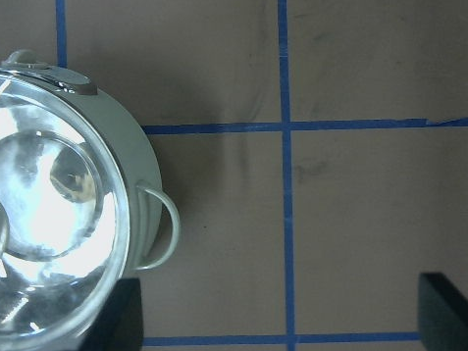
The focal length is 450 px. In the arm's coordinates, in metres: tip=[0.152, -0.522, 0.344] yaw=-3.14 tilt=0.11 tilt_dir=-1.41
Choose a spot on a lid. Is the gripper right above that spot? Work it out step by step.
Lid: at (27, 234)
Spot straight below the gripper: (260, 173)
Error right in the picture ~ -0.230 m
Error up in the picture ~ -0.051 m
Picture right, in the arm's axes = (cos(yaw), sin(yaw)) = (cos(-3.14), sin(-3.14)) = (-1.000, -0.002)
Picture up, in the arm's axes = (-sin(yaw), cos(yaw)) = (0.002, -1.000)
Move = error right * picture right + error up * picture up = -0.230 * (-1.000, -0.002) + (-0.051) * (0.002, -1.000) = (0.230, 0.051) m
New position = tip + move = (0.152, -0.522) + (0.230, 0.051) = (0.382, -0.471) m
Length of the move = sqrt(0.230**2 + 0.051**2) = 0.236 m
Lined up (within 0.02 m)? 0.236 >= 0.02, so no
